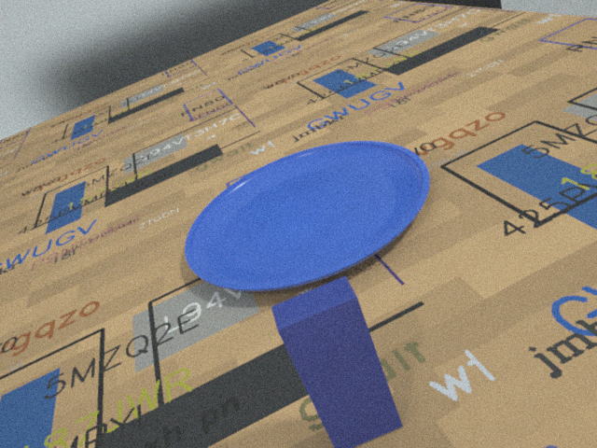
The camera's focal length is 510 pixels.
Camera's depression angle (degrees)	30
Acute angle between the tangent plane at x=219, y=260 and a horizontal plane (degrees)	13
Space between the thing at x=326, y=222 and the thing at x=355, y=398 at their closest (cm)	7
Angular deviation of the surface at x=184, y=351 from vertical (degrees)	90
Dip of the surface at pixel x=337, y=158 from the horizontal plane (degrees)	17
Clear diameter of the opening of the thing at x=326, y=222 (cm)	14
